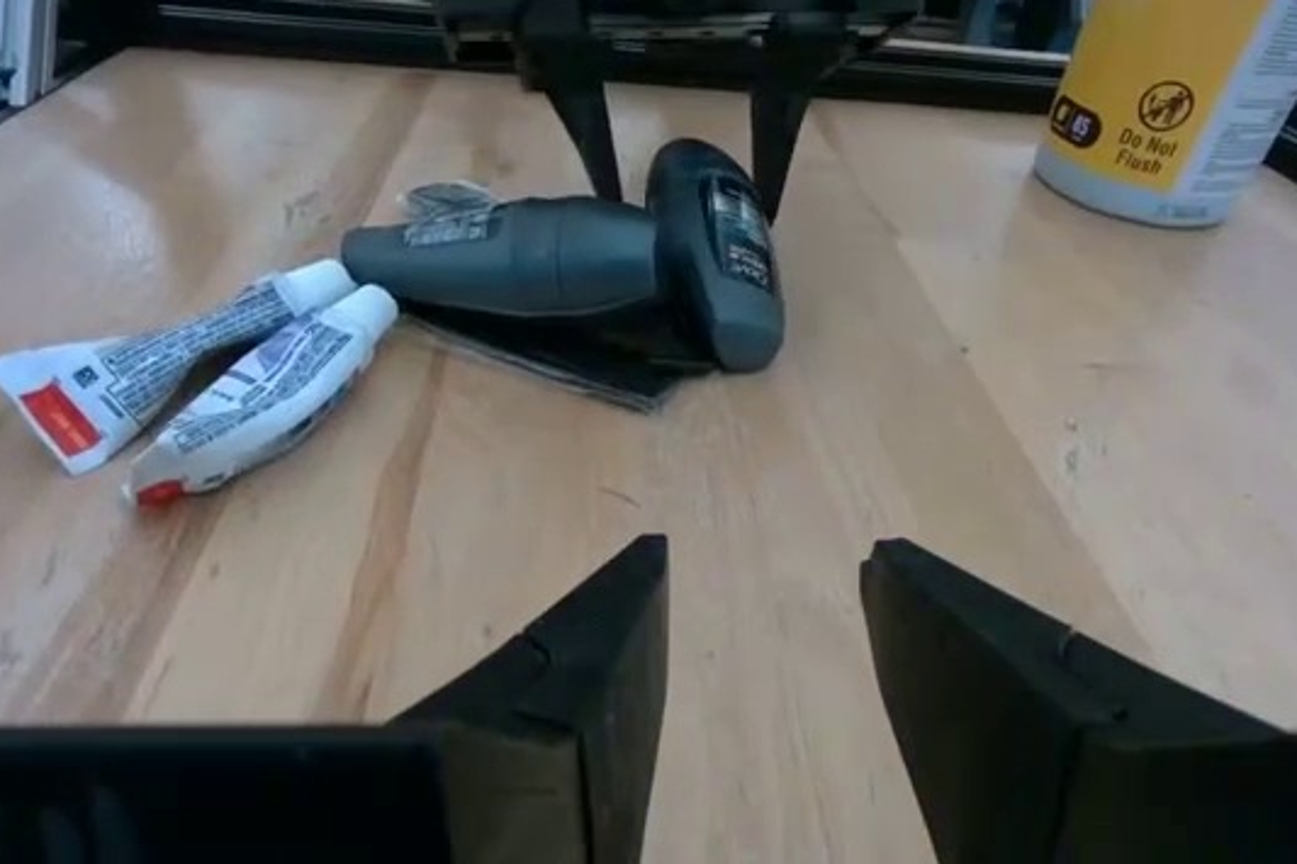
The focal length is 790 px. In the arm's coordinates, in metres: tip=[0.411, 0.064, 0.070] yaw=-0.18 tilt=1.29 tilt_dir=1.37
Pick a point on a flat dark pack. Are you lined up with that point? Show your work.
Flat dark pack: at (563, 354)
Going straight down, the gripper lands at: (715, 835)
Error right in the picture ≈ -0.048 m
Error up in the picture ≈ 0.151 m
Picture right, in the arm's axes = (cos(yaw), sin(yaw)) = (cos(-0.18), sin(-0.18)) = (0.984, -0.179)
Picture up, in the arm's axes = (-sin(yaw), cos(yaw)) = (0.179, 0.984)
Move = error right · picture right + error up · picture up = -0.048 · (0.984, -0.179) + 0.151 · (0.179, 0.984) = (-0.020, 0.157) m
Goal = tip + move = (0.411, 0.064) + (-0.020, 0.157) = (0.391, 0.221) m
Length of the move = √((-0.020)² + 0.157²) = 0.158 m
Lined up (within 0.02 m)? 0.158 ≥ 0.02, so no
